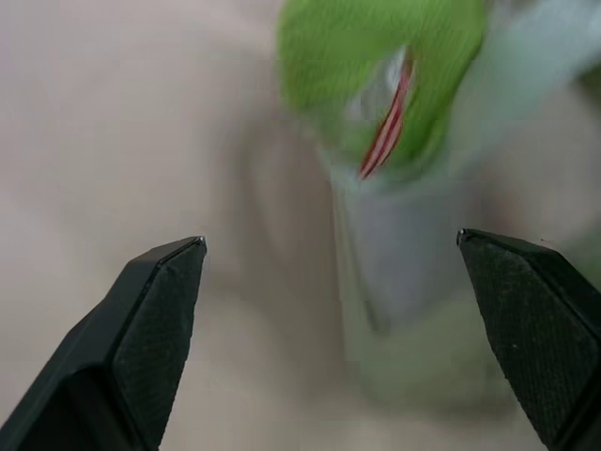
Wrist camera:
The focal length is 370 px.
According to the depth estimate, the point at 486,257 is 9.0 centimeters from the camera.
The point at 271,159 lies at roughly 23.6 centimeters from the camera.
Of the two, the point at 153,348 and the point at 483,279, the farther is the point at 483,279.
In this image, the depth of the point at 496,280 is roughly 8.5 centimeters.
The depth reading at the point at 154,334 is 6.8 centimeters.
